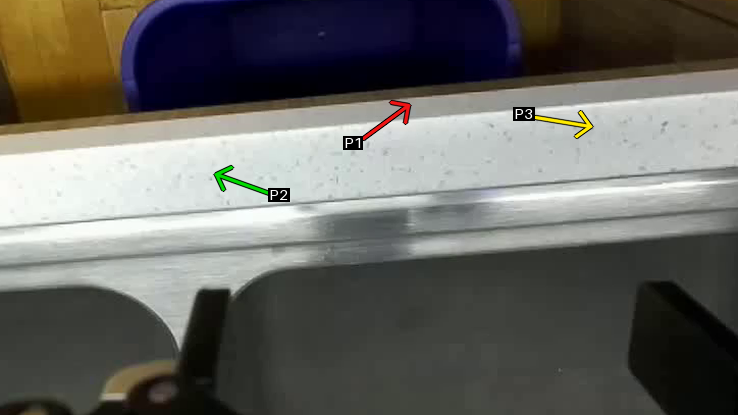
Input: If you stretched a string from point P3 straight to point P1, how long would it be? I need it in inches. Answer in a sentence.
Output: As the crow flies, point P3 to point P1 is 3.6 inches.
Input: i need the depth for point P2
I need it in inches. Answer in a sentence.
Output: The range from the camera to point P2 is 14.9 inches.
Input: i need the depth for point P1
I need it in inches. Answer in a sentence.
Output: The distance between the camera and point P1 comes out to 15.4 inches.
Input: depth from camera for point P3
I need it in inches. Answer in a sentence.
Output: From the viewpoint of this photo, point P3 is 15.1 inches away.
